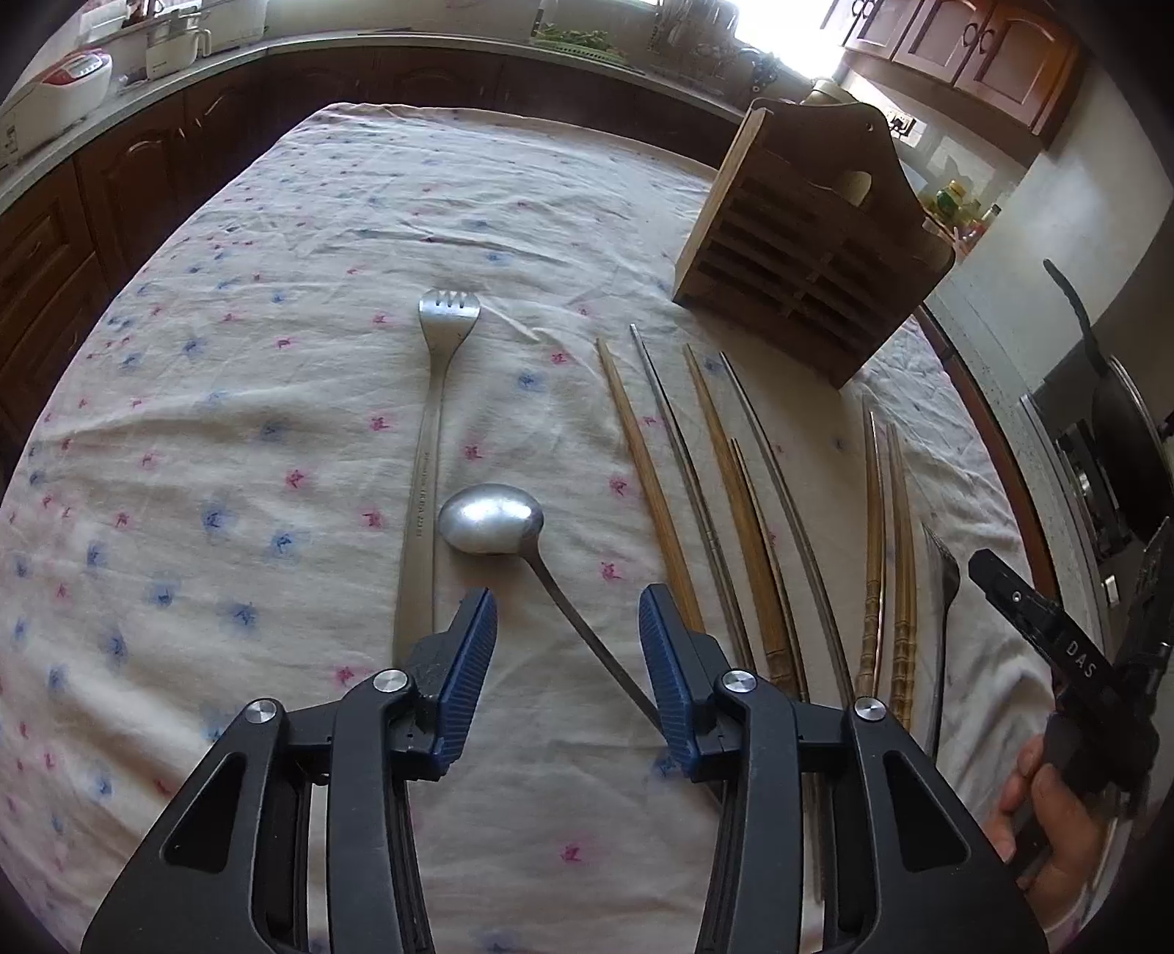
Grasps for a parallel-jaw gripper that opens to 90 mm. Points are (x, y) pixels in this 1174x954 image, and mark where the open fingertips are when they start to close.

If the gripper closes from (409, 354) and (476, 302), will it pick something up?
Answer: No

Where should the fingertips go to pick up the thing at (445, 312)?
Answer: [[393, 319], [497, 334]]

